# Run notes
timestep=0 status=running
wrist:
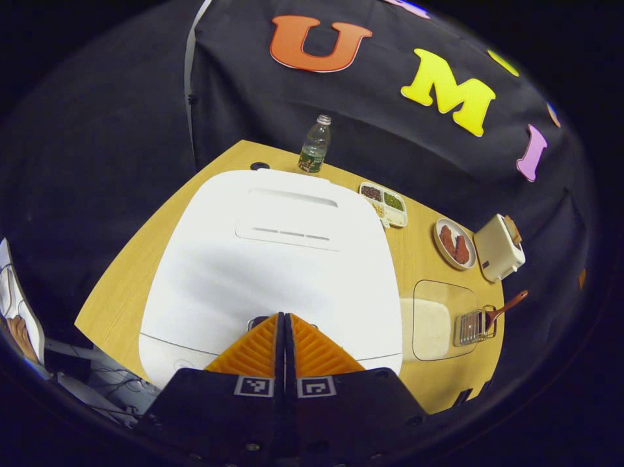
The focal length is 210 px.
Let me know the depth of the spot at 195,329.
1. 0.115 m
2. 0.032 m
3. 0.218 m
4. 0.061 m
1
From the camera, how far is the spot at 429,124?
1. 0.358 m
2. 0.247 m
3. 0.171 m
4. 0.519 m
4
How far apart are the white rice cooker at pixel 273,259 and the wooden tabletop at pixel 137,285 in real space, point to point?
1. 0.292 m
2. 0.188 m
1
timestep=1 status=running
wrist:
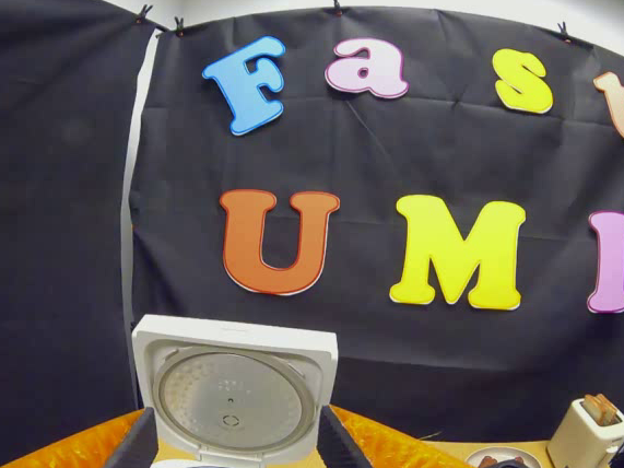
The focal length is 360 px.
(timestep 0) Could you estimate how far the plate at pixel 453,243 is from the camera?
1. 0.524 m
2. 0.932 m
1
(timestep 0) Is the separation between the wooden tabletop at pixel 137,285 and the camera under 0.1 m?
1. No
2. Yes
1
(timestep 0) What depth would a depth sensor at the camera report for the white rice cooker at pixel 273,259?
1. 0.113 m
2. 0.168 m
2
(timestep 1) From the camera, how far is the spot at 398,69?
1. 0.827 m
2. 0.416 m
1
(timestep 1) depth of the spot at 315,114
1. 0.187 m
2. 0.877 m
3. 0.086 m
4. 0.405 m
2
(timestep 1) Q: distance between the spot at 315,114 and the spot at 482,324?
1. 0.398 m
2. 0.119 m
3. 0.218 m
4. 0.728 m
4
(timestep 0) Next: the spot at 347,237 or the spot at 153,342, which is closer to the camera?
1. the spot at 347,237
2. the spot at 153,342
2
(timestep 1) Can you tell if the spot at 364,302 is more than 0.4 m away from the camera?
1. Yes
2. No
1
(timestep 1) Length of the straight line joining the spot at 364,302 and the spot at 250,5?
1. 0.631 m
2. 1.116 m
2
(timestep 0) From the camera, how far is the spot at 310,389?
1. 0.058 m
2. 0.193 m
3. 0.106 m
1
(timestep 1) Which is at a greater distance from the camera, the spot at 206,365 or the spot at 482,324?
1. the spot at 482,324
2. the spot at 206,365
1
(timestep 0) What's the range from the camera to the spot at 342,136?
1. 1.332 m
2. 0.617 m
2
